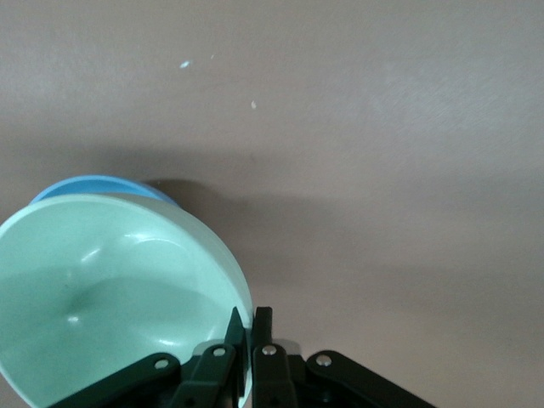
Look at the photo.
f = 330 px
The spot at (495, 303) is how far from the camera? (Unit: m) Number only.
Answer: 0.264
Does the spot at (47, 250) or the spot at (269, 32) sit farther from the camera?
Answer: spot at (269, 32)
What is the distance between the camera and the spot at (456, 82)? (Unit: m) Number only.
Answer: 0.230
How far away does the spot at (57, 159) sit from the point where this was shot? (Unit: m) Number only.
Answer: 0.264
